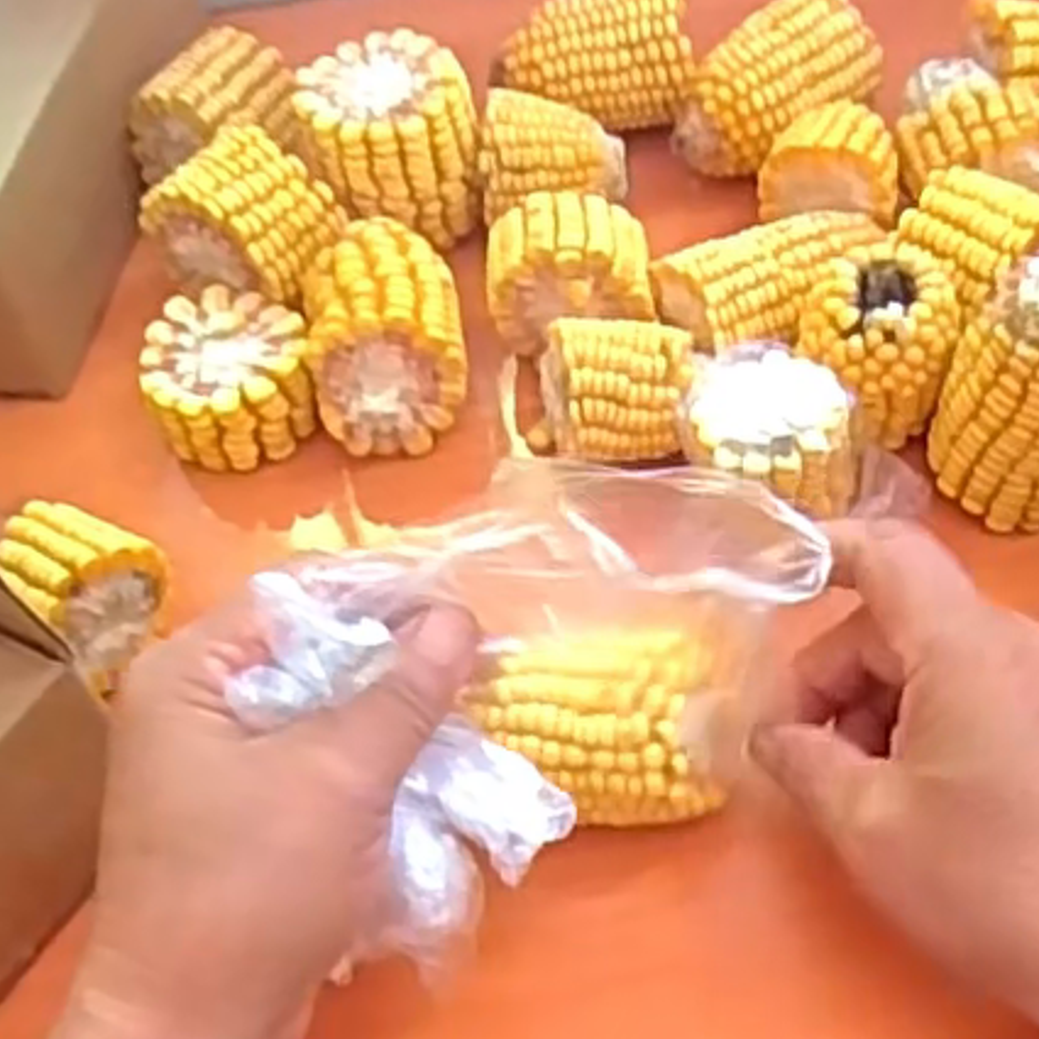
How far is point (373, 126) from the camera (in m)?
0.47
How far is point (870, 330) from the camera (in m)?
0.41
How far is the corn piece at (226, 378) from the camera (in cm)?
47.5
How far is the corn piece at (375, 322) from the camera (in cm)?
45.6
